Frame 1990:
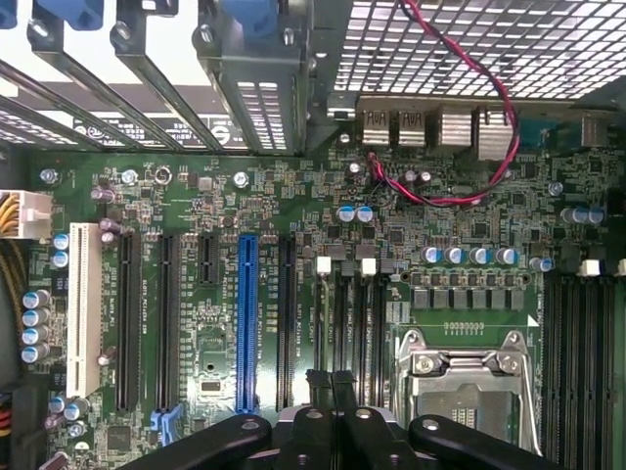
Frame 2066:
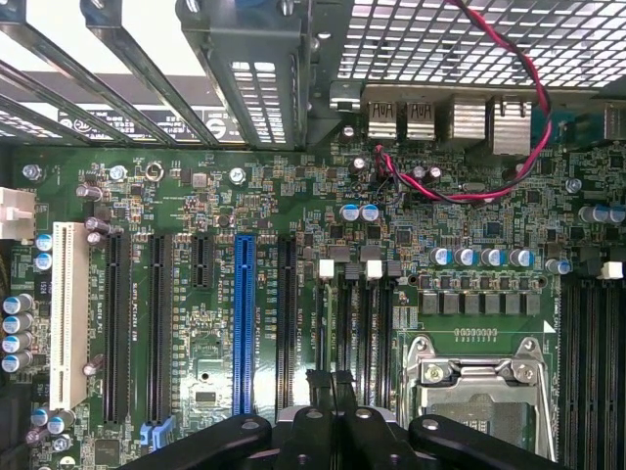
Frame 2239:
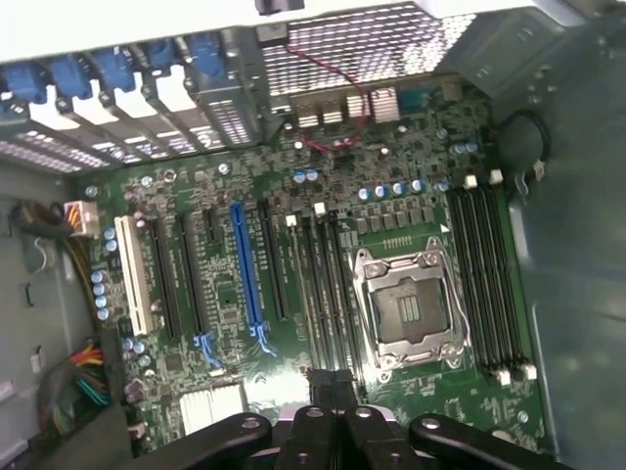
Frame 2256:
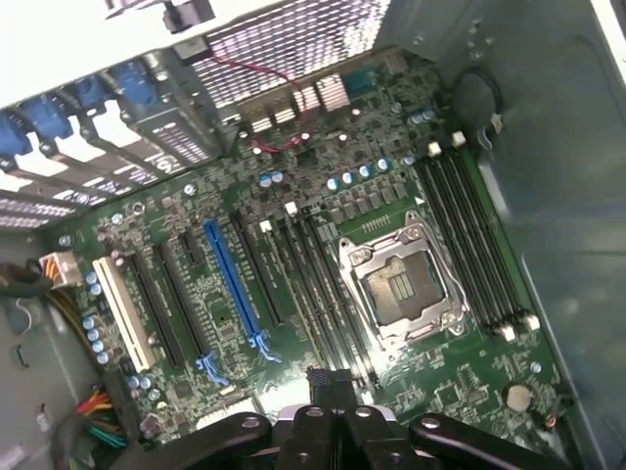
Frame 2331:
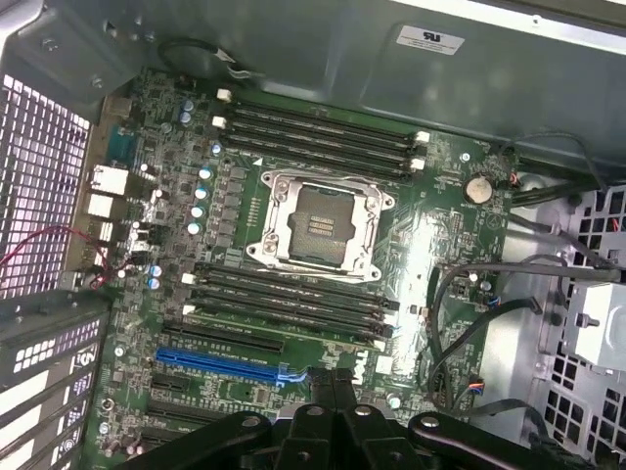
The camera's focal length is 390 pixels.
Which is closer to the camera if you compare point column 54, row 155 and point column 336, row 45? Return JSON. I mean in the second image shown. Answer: {"value": "point column 336, row 45"}
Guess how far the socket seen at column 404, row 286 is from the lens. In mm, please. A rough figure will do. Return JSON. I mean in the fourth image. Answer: {"value_mm": 300}
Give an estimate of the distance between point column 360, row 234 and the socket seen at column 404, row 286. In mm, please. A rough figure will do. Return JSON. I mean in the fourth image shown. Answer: {"value_mm": 53}
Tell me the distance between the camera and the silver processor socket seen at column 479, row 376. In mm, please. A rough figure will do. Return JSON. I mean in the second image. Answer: {"value_mm": 191}
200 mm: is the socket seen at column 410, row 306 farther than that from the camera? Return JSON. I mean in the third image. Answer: {"value": true}
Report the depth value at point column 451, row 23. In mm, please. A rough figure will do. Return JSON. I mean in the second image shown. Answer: {"value_mm": 115}
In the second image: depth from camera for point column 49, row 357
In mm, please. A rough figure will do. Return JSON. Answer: {"value_mm": 190}
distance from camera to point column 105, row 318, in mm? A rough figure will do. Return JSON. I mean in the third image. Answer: {"value_mm": 283}
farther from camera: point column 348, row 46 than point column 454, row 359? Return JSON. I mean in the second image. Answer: {"value": false}
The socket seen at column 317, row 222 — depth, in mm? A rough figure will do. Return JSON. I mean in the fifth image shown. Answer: {"value_mm": 296}
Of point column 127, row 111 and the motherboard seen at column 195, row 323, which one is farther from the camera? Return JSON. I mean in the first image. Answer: {"value": "motherboard seen at column 195, row 323"}
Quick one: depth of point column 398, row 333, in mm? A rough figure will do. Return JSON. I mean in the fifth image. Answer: {"value_mm": 300}
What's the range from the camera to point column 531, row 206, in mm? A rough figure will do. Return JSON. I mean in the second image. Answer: {"value_mm": 199}
